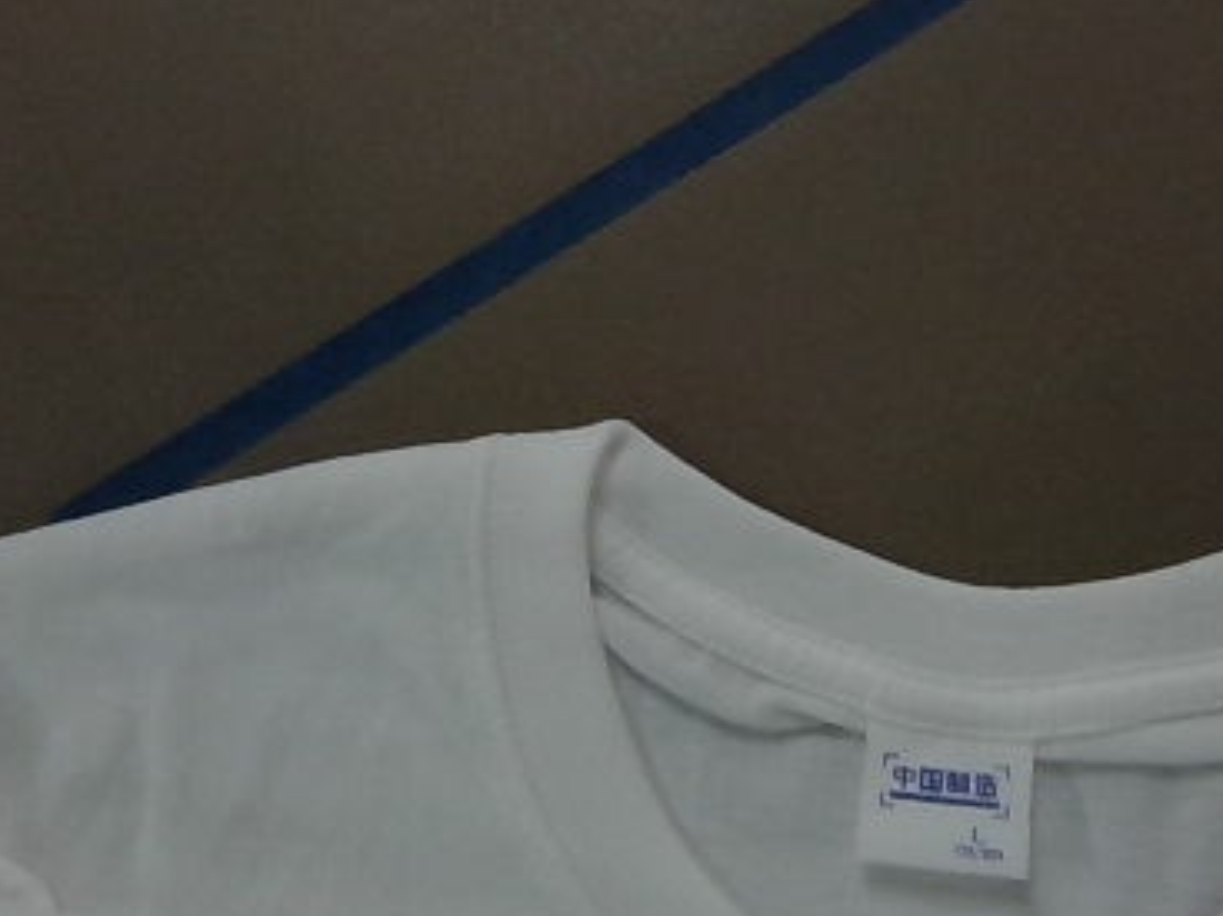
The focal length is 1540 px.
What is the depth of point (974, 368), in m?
0.292
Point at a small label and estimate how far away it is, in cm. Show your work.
Pixel: (948, 811)
Edges: (862, 794), (1027, 813)
Apparent span = sqrt((1027 - 862)^2 + (813 - 794)^2) = 166 px
True span ≈ 3.0 cm
Depth = focal length * true span / apparent span = 1540 * 3.0 / 166 = 27.8 cm
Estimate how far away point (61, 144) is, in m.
0.304
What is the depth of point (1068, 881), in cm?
27.6
